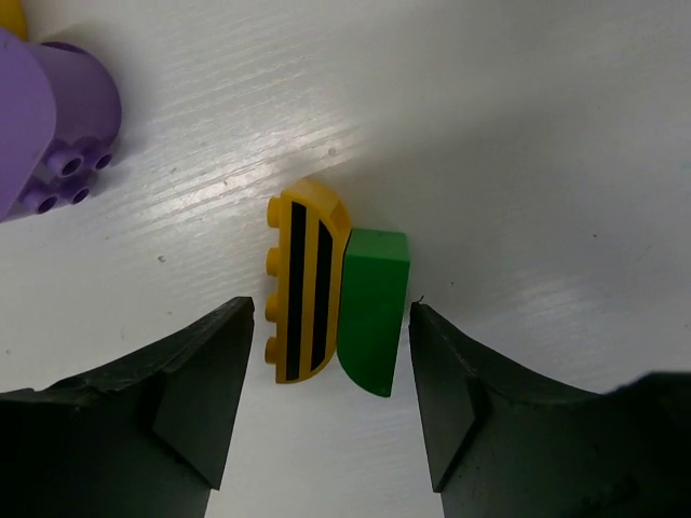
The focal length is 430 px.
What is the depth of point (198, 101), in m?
0.143
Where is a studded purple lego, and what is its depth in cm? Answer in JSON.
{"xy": [54, 120], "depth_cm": 11.8}
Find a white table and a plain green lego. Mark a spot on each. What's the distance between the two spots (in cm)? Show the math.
White table: at (518, 130), depth ≈ 13.7 cm
Plain green lego: at (375, 308), depth ≈ 12.5 cm
Gap across the image ≈ 7.4 cm
Depth gap = 13.7 - 12.5 = 1.2 cm
Total distance = √(gap across the image² + depth gap²) = √(7.4² + 1.2²) = 7.5 cm
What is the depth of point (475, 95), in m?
0.135
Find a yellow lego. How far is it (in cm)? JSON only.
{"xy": [305, 283], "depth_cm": 12.6}
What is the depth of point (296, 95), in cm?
14.0
